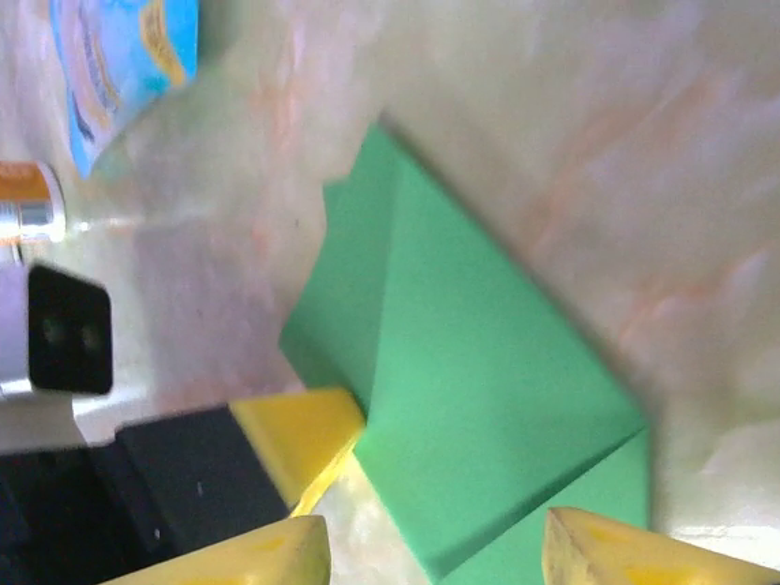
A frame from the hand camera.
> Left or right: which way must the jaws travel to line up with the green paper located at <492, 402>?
Confirmed: right.
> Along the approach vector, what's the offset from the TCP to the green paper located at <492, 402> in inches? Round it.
About 2 inches, forward only.
